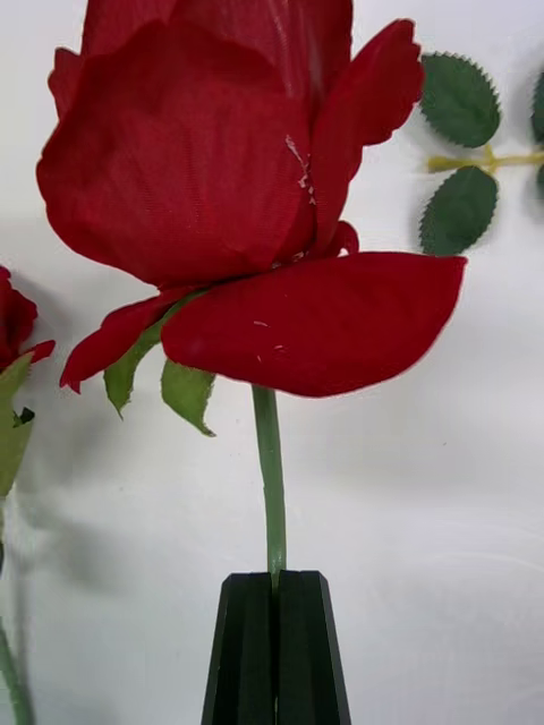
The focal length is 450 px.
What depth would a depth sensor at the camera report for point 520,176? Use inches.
About 7.7 inches.
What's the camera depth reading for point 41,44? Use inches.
About 9.0 inches.
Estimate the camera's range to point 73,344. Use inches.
About 8.9 inches.
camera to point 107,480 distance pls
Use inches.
About 8.8 inches.
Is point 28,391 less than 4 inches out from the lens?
No.
